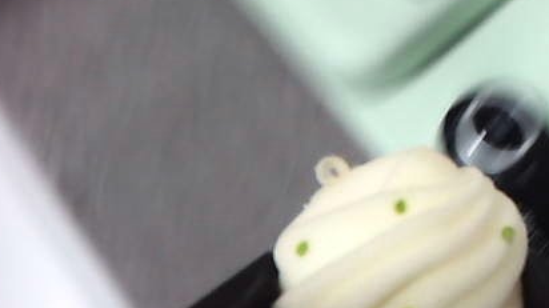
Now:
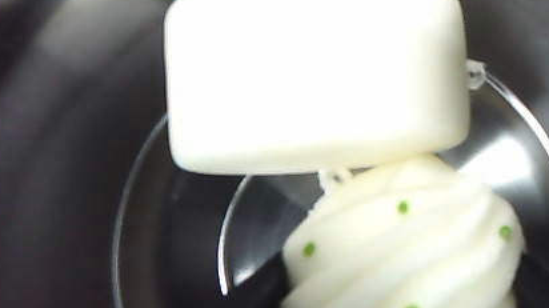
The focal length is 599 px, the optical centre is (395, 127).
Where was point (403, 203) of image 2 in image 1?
moved
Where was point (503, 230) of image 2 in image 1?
moved
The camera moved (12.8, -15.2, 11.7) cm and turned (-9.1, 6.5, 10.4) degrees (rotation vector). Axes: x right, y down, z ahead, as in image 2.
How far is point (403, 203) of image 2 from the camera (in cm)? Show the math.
Same point in image 1: it moved, so can't triangulate
Depth ≈ 10.6 cm
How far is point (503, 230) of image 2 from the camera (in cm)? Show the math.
Same point in image 1: it moved, so can't triangulate
Depth ≈ 10.7 cm
